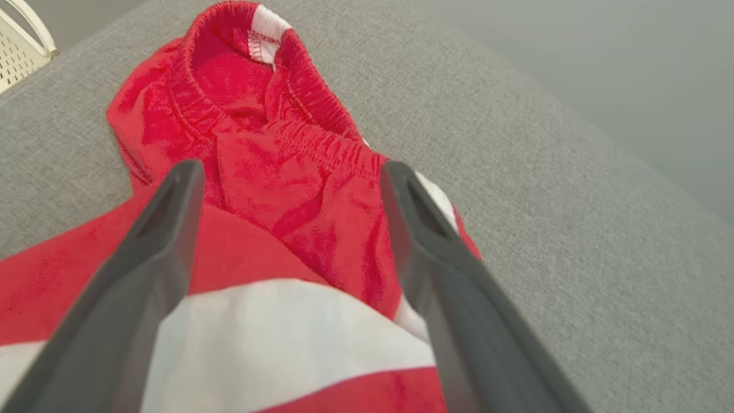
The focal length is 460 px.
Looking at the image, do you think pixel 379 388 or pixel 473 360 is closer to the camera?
pixel 473 360

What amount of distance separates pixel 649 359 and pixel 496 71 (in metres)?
0.191

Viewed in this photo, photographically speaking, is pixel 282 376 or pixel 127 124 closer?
pixel 282 376

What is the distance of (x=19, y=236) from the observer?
0.178 metres

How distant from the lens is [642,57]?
53.9cm

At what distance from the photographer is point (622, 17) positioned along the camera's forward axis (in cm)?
51.9

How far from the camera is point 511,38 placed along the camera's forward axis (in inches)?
23.47

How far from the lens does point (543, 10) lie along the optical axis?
554 millimetres

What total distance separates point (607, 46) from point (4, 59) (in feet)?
2.328

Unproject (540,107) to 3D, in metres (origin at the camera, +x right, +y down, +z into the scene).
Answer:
(0.116, -0.067, 0.323)

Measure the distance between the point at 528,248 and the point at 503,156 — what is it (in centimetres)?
5.8

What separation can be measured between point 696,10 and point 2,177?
60.6 cm

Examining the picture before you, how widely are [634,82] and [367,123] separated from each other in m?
0.449

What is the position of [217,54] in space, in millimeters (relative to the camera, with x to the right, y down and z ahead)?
(-82, -83, 238)

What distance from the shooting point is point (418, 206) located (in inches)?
3.66

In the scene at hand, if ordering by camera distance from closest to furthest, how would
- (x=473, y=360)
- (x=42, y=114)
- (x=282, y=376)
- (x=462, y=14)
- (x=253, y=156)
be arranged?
(x=473, y=360), (x=282, y=376), (x=253, y=156), (x=42, y=114), (x=462, y=14)

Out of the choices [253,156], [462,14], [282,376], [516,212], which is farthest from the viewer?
[462,14]

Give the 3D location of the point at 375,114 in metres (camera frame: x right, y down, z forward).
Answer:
(0.005, -0.053, 0.263)

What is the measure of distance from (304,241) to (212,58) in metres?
0.132

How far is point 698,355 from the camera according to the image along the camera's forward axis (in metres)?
0.264

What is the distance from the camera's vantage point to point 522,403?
61mm

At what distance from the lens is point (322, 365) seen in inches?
6.03

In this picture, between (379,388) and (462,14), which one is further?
(462,14)
